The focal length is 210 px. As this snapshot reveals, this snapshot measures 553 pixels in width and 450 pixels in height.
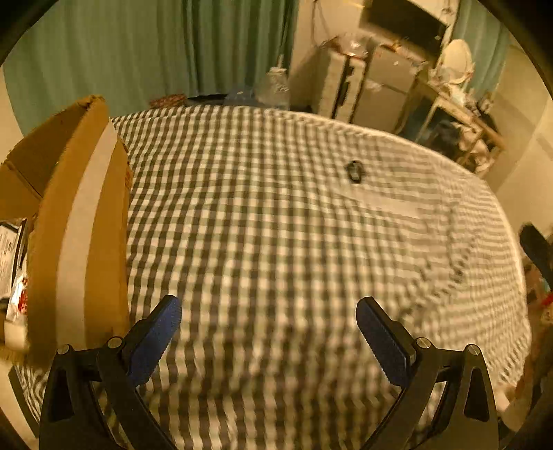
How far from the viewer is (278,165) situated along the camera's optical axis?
30.1 centimetres

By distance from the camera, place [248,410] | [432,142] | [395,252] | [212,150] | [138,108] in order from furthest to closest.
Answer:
[432,142]
[138,108]
[212,150]
[395,252]
[248,410]

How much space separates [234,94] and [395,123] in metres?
1.288

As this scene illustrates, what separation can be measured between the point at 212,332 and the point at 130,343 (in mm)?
138

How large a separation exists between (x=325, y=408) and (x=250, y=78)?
2069 millimetres

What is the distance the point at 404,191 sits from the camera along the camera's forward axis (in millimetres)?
300

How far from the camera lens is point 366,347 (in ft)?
0.620

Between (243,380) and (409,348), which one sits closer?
(409,348)

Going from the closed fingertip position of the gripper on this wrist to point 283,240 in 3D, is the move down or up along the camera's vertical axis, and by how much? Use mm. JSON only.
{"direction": "up", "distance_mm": 31}

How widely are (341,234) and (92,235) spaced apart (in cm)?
27.8

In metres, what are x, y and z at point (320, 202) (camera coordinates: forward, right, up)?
(0.280, 0.070, 0.047)

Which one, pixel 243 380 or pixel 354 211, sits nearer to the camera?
pixel 243 380

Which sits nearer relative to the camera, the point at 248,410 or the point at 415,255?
the point at 248,410

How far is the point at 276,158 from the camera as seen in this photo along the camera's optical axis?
307mm

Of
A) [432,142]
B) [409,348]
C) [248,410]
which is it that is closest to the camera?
[409,348]

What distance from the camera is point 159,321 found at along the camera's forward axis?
0.268 ft

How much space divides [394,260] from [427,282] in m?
0.066

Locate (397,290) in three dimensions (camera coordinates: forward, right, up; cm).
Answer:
(22.5, 16.2, -6.7)

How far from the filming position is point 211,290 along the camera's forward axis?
214 mm

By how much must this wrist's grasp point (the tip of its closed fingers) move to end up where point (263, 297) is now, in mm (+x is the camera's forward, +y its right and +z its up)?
(84, -6, -28)

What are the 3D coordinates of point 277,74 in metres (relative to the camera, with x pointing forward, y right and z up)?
(1.056, 0.052, 1.030)

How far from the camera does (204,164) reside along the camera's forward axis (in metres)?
0.291

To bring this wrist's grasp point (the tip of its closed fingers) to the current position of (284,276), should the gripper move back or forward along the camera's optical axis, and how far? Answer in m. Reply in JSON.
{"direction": "forward", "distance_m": 0.098}

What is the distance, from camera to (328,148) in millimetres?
328

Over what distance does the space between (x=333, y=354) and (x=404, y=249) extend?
176mm

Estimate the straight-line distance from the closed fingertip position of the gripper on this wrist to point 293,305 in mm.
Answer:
92

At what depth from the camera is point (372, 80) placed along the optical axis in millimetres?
1042
